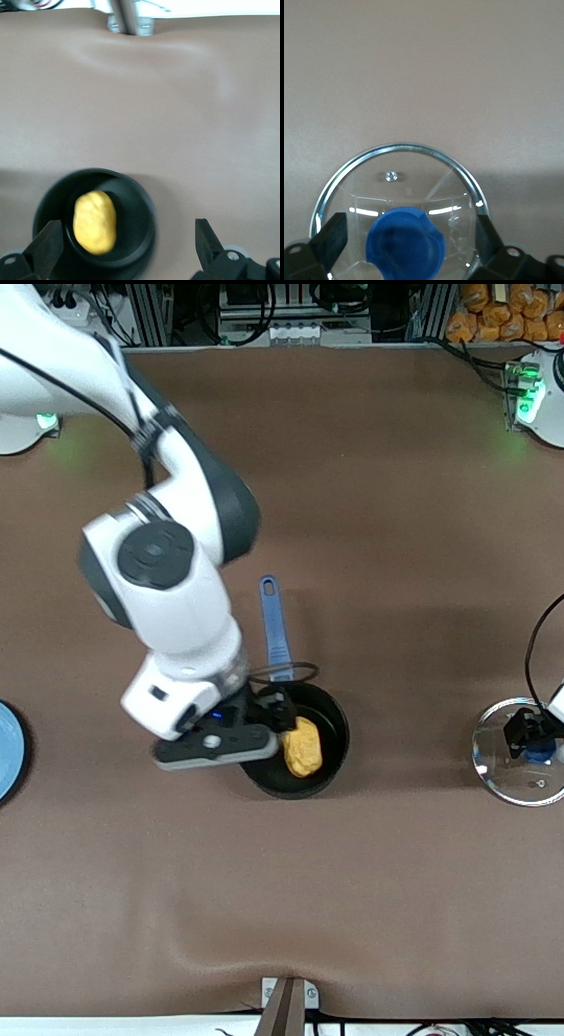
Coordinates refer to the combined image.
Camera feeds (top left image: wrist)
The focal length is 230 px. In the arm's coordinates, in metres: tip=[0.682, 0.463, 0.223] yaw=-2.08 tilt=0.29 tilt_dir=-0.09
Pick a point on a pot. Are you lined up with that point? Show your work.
Pot: pixel (136, 234)
Where the gripper would land: (152, 195)
Offset right in the image ~ -0.026 m
Offset up in the image ~ -0.060 m
Image right, in the arm's axes = (cos(yaw), sin(yaw)) = (cos(-2.08), sin(-2.08)) = (-0.487, -0.873)
Image up, in the arm's axes = (-sin(yaw), cos(yaw)) = (0.873, -0.487)
Move = offset right * image right + offset up * image up = -0.026 * (-0.487, -0.873) + (-0.060) * (0.873, -0.487) = (-0.040, 0.052) m
Goal = tip + move = (0.682, 0.463) + (-0.040, 0.052) = (0.642, 0.515) m
Distance to move = sqrt((-0.040)**2 + 0.052**2) = 0.066 m
Lined up (within 0.02 m)? 0.066 >= 0.02, so no
